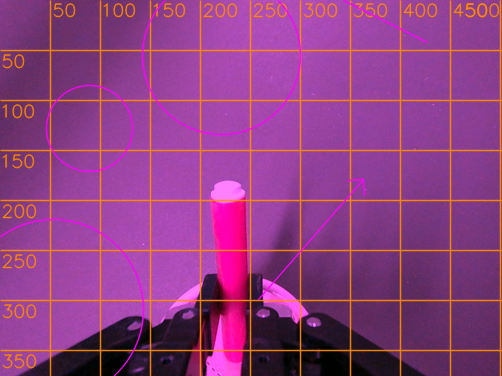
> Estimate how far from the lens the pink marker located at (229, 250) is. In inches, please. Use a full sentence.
The camera's distance to the pink marker located at (229, 250) comes out to 5.4 inches.
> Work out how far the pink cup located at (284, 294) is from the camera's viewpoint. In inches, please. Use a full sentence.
The depth of the pink cup located at (284, 294) is 6.7 inches.
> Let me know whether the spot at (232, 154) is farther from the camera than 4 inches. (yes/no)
yes
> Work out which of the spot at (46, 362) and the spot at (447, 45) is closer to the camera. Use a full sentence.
The nearer to the camera, of the spot at (46, 362) and the spot at (447, 45), is the spot at (46, 362).
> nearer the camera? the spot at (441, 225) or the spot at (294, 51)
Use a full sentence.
Of the two, the spot at (441, 225) and the spot at (294, 51), the one nearest the camera is the spot at (441, 225).
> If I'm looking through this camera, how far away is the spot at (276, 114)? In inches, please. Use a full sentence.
The spot at (276, 114) appears at a camera distance of 11.4 inches.
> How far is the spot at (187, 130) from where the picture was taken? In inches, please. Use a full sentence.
The photo places the spot at (187, 130) at a depth of 11.4 inches.
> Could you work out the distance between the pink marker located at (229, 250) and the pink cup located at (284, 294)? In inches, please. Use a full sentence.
The distance of the pink marker located at (229, 250) from the pink cup located at (284, 294) is about 2.1 inches.
